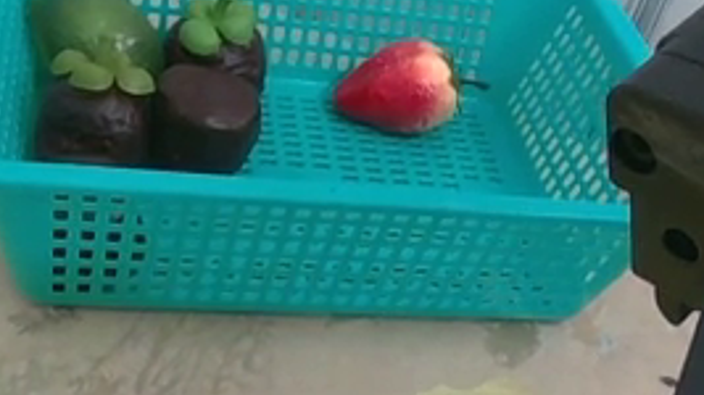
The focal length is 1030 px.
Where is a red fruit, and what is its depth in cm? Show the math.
Position in the image: (402, 93)
Edges: (338, 86), (457, 86)
Size in the image = 457 - 338 = 119 px
Actual size ≈ 7.1 cm
Distance from the camera = focal length × actual size / size in the image = 1030 × 7.1 / 119 = 61.5 cm
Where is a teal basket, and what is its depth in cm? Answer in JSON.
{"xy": [491, 214], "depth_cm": 42.5}
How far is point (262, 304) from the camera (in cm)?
48.0
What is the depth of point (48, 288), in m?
0.449
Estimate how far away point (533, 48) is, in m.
0.641
